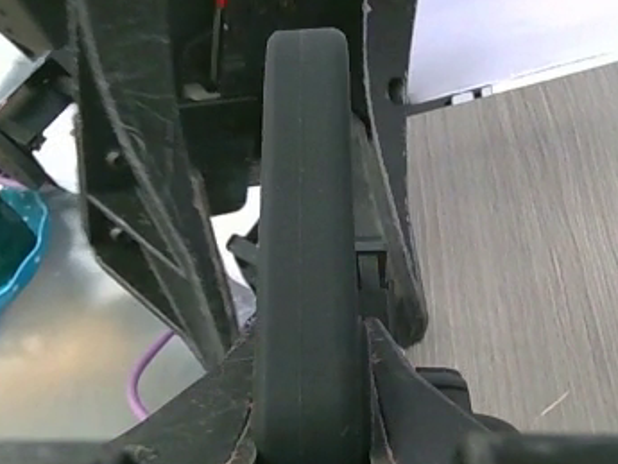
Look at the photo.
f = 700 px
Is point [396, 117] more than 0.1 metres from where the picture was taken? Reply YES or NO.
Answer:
YES
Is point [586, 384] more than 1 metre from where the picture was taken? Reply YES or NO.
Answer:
NO
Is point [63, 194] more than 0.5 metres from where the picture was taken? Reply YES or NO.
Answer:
YES
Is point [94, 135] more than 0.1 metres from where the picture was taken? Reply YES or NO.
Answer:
YES
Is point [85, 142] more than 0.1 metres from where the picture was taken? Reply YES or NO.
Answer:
YES
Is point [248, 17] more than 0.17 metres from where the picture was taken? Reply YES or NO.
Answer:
YES
